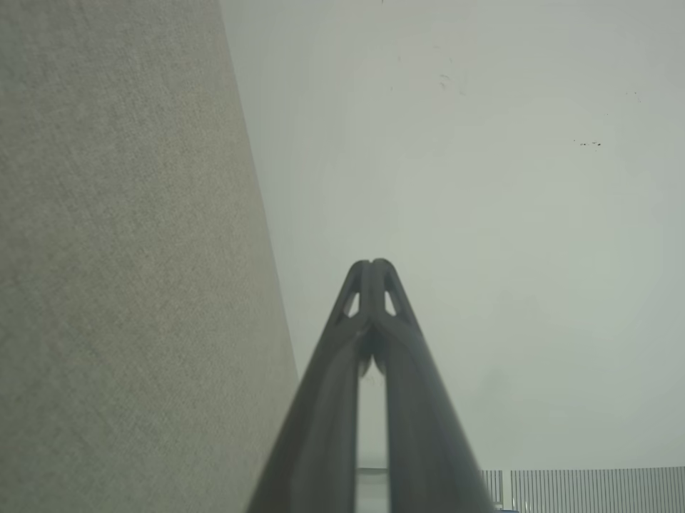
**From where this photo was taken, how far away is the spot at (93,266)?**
approx. 178 mm

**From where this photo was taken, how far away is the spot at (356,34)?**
approx. 476 mm

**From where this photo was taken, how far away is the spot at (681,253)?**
approx. 599 mm

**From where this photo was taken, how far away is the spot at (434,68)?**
approx. 488 mm

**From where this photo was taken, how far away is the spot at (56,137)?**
approx. 156 mm

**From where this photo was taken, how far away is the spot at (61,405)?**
approx. 165 mm

